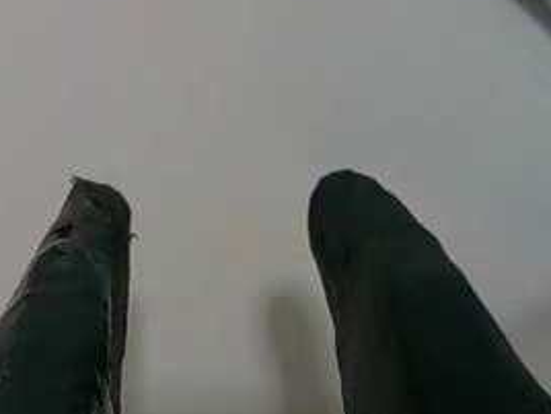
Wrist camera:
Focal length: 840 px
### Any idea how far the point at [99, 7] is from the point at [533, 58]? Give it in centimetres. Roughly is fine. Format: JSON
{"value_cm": 10}

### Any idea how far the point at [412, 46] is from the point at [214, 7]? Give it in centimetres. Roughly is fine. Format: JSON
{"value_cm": 5}

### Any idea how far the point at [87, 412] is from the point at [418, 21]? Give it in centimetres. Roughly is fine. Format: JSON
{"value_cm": 14}

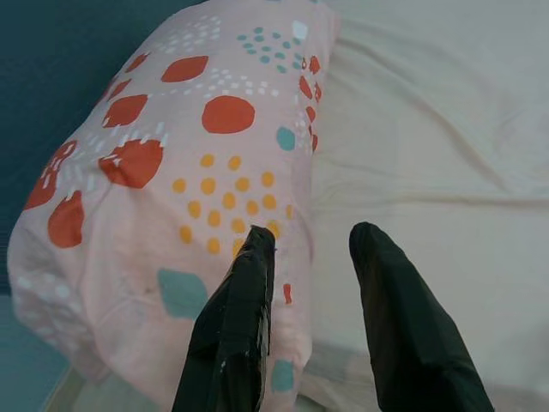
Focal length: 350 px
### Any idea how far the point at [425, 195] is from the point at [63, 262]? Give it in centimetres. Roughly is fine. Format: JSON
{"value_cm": 42}

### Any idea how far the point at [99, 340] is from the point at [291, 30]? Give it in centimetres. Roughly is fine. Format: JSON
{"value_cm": 46}

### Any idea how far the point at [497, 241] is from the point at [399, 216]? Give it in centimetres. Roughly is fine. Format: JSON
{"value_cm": 11}

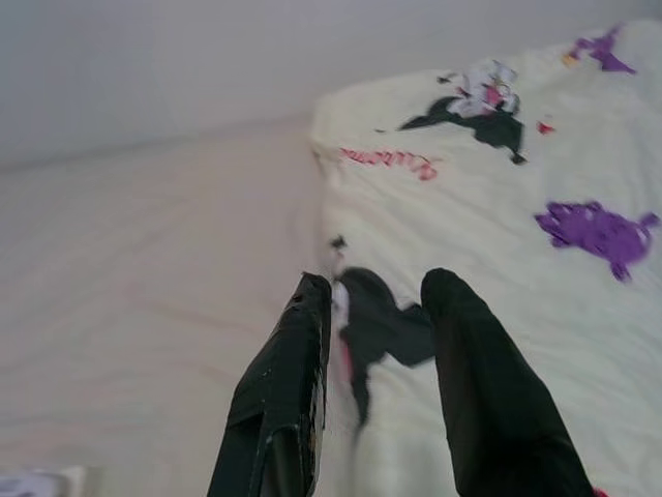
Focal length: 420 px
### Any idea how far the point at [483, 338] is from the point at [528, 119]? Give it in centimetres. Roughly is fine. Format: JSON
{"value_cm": 61}

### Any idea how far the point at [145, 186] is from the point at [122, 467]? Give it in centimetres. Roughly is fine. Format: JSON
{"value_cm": 54}

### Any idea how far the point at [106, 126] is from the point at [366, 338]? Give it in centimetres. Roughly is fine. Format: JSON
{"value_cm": 78}

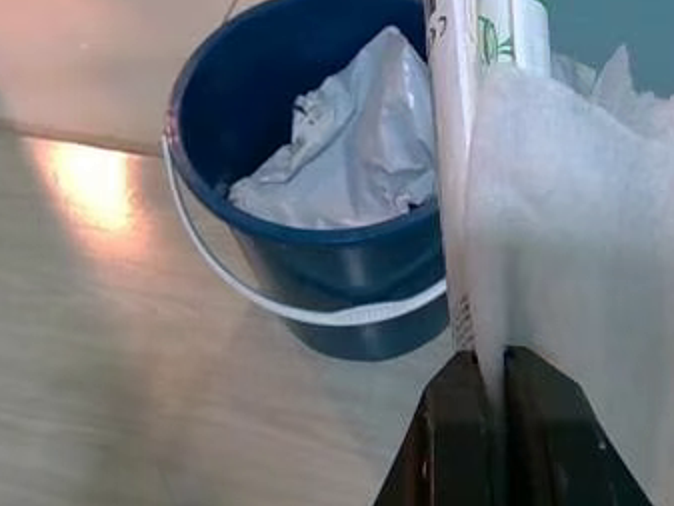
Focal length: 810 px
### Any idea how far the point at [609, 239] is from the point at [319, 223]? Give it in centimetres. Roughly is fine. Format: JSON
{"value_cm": 67}

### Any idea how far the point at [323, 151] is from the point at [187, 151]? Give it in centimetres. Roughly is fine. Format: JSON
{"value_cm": 17}

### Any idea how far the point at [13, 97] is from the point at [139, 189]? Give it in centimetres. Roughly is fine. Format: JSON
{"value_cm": 26}

